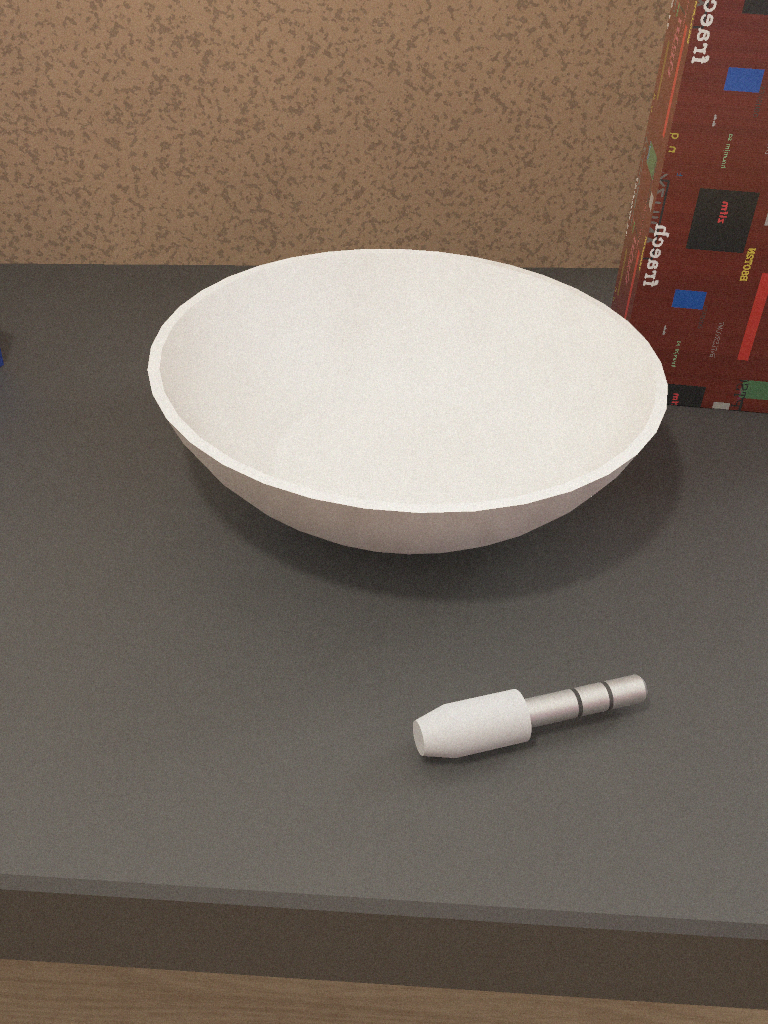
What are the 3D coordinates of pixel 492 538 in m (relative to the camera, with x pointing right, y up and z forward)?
(0.026, -0.006, 0.240)

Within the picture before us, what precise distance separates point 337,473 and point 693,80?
144 millimetres

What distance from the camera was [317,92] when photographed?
36.8cm

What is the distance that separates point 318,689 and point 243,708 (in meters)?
0.018

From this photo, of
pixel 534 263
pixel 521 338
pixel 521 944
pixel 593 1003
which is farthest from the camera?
pixel 593 1003

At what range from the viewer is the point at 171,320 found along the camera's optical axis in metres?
0.284

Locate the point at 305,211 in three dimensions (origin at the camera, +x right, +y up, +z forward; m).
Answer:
(-0.030, 0.116, 0.395)

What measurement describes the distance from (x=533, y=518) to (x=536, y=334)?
0.101 meters

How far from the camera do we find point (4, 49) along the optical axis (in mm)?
351

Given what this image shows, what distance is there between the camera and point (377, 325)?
0.329m

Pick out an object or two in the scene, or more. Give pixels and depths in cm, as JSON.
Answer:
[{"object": "plug", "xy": [515, 716], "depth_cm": 21.5}]

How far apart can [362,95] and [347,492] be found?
6.63 inches

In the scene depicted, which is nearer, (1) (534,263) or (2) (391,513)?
(2) (391,513)

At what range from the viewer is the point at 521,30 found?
1.183 feet

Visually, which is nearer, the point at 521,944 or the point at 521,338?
the point at 521,944

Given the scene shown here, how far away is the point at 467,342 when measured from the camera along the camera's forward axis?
12.88 inches

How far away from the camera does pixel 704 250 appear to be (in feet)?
0.994

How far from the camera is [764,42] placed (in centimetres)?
26.7
